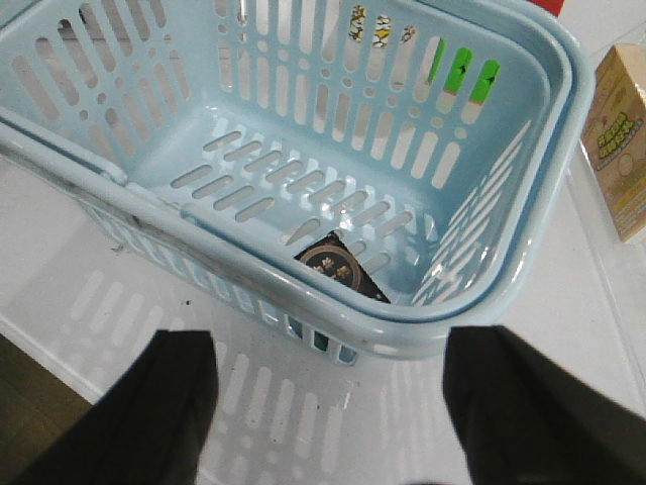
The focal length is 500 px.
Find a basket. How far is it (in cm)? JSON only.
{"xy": [225, 131], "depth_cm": 46.1}
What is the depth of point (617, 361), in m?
0.385
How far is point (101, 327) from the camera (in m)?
0.373
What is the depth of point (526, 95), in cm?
30.2
